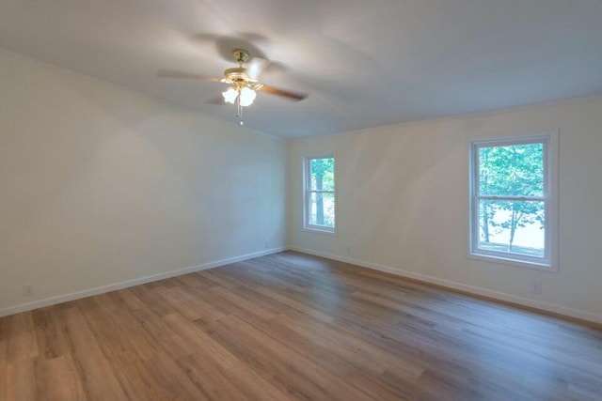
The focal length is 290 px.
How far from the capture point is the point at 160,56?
305cm

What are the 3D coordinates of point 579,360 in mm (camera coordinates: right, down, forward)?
(2229, 1278, 2334)

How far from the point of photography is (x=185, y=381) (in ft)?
6.98

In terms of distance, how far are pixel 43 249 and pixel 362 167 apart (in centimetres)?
448

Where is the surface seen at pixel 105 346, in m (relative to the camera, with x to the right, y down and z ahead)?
(-1.74, 1.30, 2.61)

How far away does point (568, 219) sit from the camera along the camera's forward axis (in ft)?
10.1

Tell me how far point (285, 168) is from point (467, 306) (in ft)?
13.2

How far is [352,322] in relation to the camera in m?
2.99

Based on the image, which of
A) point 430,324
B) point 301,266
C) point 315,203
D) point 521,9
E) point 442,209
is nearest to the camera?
point 521,9

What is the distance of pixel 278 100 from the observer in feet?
13.0

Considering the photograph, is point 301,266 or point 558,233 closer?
point 558,233

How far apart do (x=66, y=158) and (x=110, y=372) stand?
2.67m

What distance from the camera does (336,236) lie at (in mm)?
5387

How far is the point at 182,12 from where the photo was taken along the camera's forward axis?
2.29 meters

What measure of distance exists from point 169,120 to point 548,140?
4896 millimetres

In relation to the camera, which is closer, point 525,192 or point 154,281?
point 525,192

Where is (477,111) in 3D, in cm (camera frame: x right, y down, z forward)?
(215, -109, 355)

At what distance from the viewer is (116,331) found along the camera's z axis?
2869 millimetres

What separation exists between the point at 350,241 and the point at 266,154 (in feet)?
7.63

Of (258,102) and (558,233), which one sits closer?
(558,233)

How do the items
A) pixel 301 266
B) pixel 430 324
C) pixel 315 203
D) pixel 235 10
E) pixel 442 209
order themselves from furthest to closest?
pixel 315 203
pixel 301 266
pixel 442 209
pixel 430 324
pixel 235 10

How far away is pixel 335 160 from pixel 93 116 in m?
3.66

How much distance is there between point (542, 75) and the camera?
262cm
